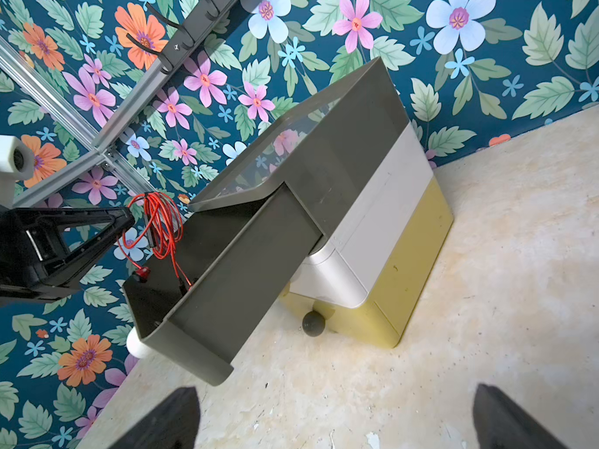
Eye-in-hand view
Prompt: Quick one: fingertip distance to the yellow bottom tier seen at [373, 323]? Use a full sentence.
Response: The gap from the gripper tips to the yellow bottom tier seen at [373, 323] is around 20.6 cm.

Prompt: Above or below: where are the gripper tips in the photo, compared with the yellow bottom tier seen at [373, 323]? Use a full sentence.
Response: The gripper tips appear below the yellow bottom tier seen at [373, 323] in the photo.

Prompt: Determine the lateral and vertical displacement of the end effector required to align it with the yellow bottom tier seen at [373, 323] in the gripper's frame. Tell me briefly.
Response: Shift 4.4 cm right and 11.6 cm down.

